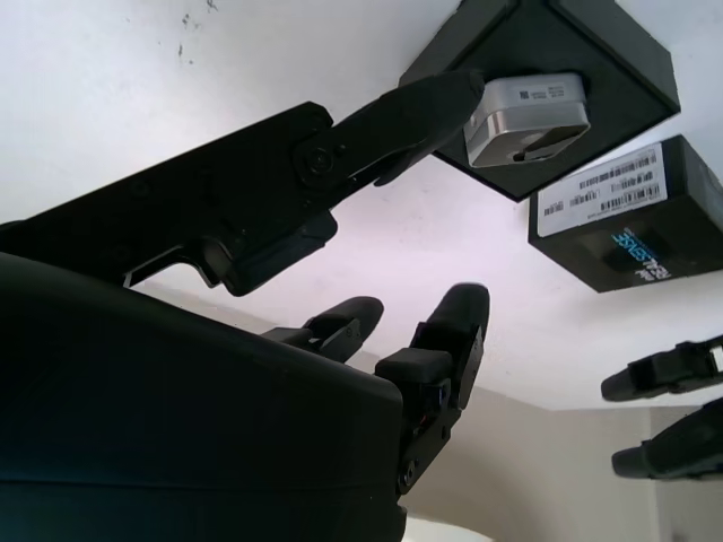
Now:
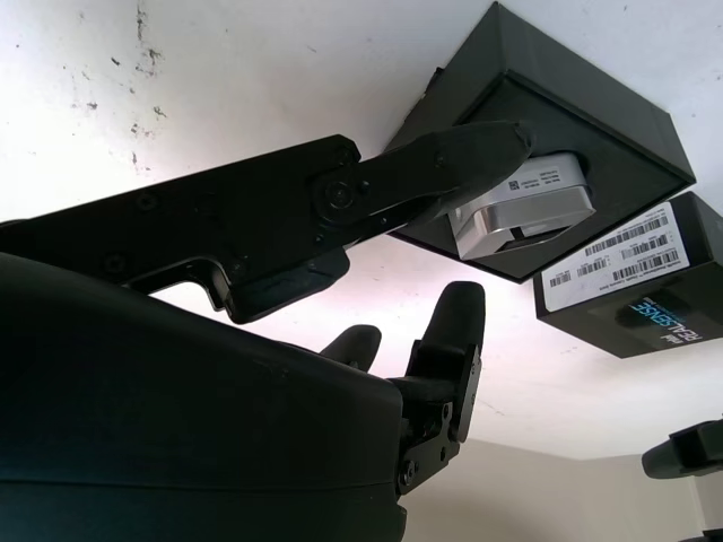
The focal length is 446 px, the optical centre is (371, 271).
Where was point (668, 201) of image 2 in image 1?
[659, 141]
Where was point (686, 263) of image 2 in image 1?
[664, 196]
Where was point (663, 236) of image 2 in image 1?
[650, 173]
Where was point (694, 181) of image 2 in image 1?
[678, 110]
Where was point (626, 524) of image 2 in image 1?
[582, 473]
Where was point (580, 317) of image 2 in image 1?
[566, 246]
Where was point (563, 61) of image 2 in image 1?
out of view
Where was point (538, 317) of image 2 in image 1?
[529, 241]
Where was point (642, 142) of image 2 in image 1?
[639, 69]
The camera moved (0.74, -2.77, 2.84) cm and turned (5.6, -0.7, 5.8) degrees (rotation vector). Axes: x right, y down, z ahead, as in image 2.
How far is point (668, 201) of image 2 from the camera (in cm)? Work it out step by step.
Same point in image 1: (659, 141)
Lens distortion: small
Corrected for the turn = (659, 141) rotated by (-5.6, 0.7, -5.8) degrees = (647, 158)
Parallax in y = 158 - 201 = -43 px
Pixels from centre = 158 - 271 = -113 px
Depth = (focal length × move down - pixels from centre × move ahead) / parallax = (446 × (-2.77) - (-113) × 2.84) / (-43) = (-1235.42 - (-320.92)) / (-43) = -914.5 / (-43) = 21.3 cm
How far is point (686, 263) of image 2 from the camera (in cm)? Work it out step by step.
Same point in image 1: (664, 196)
Lens distortion: small
Corrected for the turn = (664, 196) rotated by (-5.6, 0.7, -5.8) degrees = (661, 211)
Parallax in y = 211 - 263 = -52 px
Pixels from centre = 211 - 271 = -60 px
Depth = (focal length × move down - pixels from centre × move ahead) / parallax = (446 × (-2.77) - (-60) × 2.84) / (-52) = (-1235.42 - (-170.4)) / (-52) = -1065.02 / (-52) = 20.5 cm
